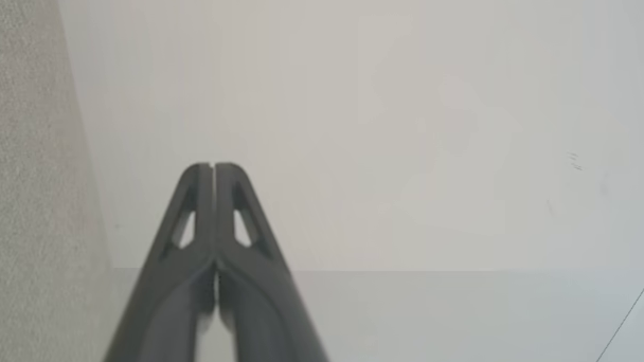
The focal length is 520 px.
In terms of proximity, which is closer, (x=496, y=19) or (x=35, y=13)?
(x=35, y=13)

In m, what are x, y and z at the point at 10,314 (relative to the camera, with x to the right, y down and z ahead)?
(-0.177, 0.079, 0.286)

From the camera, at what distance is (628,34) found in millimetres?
604

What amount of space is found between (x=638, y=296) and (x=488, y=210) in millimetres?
343

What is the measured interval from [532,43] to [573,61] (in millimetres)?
54

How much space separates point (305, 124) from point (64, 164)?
330 mm

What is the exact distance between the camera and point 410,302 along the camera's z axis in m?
0.891

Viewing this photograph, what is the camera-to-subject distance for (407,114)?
649 millimetres

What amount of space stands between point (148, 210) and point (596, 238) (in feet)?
1.999

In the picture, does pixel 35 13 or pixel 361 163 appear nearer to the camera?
pixel 35 13

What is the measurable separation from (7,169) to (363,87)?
0.429 m

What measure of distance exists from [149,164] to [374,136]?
0.954 ft

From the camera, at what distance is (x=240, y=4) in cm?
54.5

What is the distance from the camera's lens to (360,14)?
56.6cm

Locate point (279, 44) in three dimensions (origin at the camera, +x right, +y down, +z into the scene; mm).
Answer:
(-47, -152, 579)

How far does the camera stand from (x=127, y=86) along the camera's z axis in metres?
0.595

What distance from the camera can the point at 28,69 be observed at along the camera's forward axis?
0.979 ft

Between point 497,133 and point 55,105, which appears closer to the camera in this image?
point 55,105

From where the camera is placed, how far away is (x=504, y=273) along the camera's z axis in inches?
33.77

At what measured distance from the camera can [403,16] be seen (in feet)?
1.876

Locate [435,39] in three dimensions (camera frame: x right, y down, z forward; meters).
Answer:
(0.125, -0.156, 0.591)
